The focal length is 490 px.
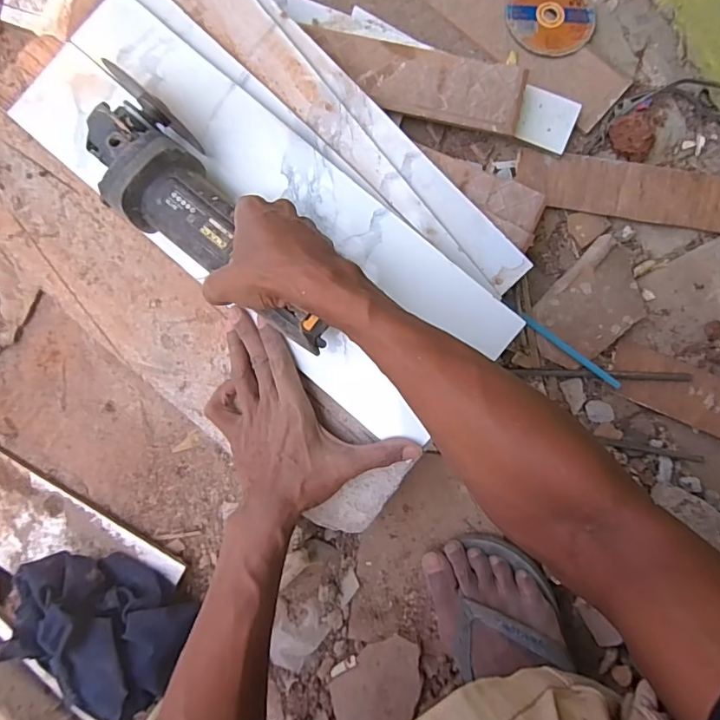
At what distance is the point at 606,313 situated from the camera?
0.51 m

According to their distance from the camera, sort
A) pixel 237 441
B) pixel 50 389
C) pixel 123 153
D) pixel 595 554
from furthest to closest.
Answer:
1. pixel 50 389
2. pixel 237 441
3. pixel 123 153
4. pixel 595 554

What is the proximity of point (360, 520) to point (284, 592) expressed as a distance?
6.51 inches

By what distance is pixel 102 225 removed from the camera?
47.0 centimetres

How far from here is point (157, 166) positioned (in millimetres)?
382

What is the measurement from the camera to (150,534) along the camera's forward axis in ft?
1.91

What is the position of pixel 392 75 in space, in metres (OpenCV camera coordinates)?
(0.035, -0.299, 0.487)

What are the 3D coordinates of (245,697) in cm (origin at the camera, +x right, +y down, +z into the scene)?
(-7.0, 20.7, 33.3)

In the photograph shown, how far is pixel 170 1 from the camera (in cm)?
45.6

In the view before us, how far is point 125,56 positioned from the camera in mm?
451

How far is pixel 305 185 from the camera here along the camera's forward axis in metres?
0.44

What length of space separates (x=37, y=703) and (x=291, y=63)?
66.8cm

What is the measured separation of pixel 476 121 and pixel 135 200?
0.33 m

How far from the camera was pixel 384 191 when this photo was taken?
1.552 ft

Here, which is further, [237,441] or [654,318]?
[654,318]

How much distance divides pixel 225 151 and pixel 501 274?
291 mm

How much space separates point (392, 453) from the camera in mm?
430

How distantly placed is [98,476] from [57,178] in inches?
12.63

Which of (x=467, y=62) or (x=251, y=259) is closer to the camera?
(x=251, y=259)

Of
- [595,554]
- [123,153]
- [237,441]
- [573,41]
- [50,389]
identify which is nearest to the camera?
[595,554]

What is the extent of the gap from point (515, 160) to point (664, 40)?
8.37 inches

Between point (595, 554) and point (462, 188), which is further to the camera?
point (462, 188)

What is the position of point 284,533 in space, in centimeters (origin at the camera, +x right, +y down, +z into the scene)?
(-5.6, 13.1, 40.0)
